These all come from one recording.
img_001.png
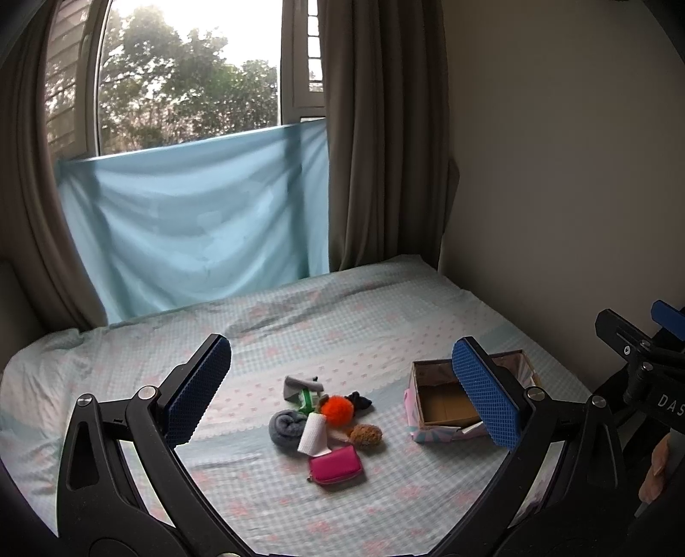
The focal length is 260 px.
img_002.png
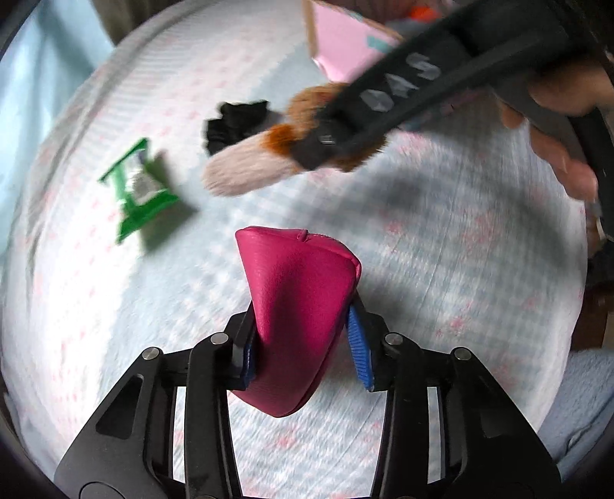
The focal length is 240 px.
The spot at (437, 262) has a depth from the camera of 17.5 centimeters.
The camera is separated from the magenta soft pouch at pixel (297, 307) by 8.9 centimeters.
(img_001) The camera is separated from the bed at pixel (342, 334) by 80.6 centimeters.
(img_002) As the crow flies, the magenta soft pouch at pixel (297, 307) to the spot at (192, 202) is 16.9 centimeters.
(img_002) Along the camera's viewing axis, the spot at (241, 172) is 15.7 centimeters out.
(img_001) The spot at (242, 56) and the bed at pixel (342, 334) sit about 117.4 centimeters from each other.
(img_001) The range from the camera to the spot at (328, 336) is 80.3 centimeters.
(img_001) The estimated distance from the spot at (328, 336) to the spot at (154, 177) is 91.8 centimeters.
